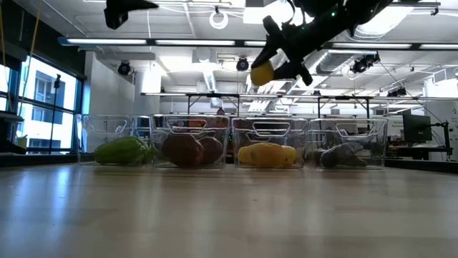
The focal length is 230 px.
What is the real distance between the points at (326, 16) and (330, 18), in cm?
0.9
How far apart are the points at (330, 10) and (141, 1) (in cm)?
36.0
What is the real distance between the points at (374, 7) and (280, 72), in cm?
21.0
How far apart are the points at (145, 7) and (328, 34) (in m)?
0.355
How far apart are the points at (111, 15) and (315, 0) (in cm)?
39.5
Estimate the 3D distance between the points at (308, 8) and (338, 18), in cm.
6.8
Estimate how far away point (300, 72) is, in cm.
55.1
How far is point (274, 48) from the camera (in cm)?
49.2
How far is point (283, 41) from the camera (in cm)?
49.8
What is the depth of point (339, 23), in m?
0.455
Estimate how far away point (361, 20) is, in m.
0.474
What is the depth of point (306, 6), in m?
0.486
